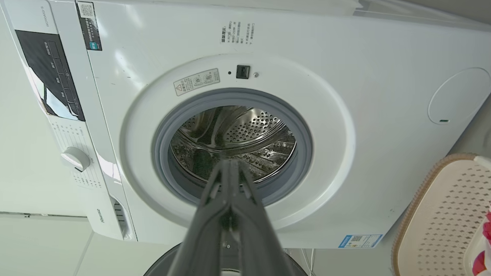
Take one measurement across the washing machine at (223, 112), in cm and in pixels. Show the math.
Physical size ~ 80.1 cm
Edge pixels: (41, 106), (468, 122)
Apparent size = sqrt((468 - 41)**2 + (122 - 106)**2) = 427 px
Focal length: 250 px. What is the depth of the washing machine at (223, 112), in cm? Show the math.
Depth = focal length * physical size / apparent size = 250 * 80.1 / 427 = 46.9 cm
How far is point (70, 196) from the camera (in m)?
1.520
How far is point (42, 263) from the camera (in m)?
1.463
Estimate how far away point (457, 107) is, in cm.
44.2
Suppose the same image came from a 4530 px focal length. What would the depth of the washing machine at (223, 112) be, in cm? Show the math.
Depth = focal length * physical size / apparent size = 4530 * 80.1 / 427 = 849.8 cm
